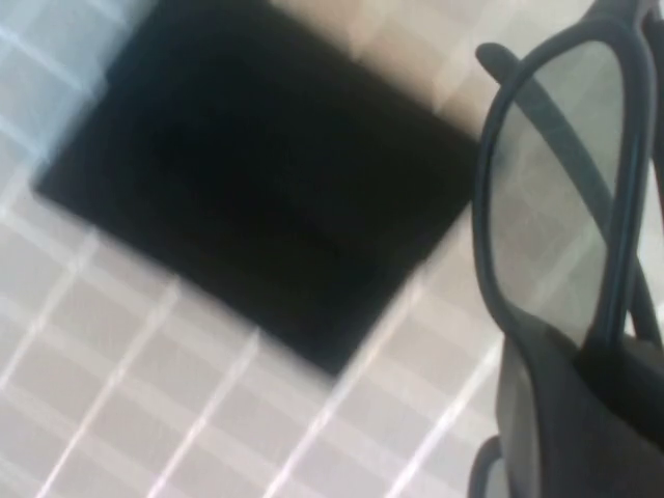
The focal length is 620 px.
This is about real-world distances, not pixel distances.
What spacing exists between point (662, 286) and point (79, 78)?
0.927 feet

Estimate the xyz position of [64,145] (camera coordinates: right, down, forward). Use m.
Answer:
(-0.119, -0.051, 0.289)

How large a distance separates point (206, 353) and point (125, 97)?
124 millimetres

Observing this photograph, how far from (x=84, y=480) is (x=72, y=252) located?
4.51 inches

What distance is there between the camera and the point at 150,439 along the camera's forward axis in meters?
0.308

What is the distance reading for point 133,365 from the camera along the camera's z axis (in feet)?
1.005

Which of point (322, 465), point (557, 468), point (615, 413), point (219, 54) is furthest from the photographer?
point (322, 465)

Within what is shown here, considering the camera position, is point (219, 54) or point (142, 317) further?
point (142, 317)

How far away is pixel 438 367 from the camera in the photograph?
0.288m

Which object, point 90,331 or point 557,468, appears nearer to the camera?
point 557,468

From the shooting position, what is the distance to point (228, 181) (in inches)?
10.65

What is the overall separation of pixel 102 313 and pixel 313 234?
119mm

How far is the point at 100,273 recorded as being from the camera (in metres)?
0.305

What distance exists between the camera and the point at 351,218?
0.257m

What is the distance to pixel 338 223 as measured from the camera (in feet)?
0.847

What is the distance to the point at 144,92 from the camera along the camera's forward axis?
27.8 centimetres

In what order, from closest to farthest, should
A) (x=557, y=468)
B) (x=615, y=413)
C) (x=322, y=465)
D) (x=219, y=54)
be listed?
(x=557, y=468) < (x=615, y=413) < (x=219, y=54) < (x=322, y=465)

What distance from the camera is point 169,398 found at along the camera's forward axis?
1.002 ft

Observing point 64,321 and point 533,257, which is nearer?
point 533,257

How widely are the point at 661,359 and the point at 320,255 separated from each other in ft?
0.561

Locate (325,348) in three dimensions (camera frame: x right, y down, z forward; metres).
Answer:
(0.001, 0.038, 0.260)

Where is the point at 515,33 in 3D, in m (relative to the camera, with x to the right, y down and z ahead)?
(0.084, -0.097, 0.275)

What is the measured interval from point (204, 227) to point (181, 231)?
12 millimetres
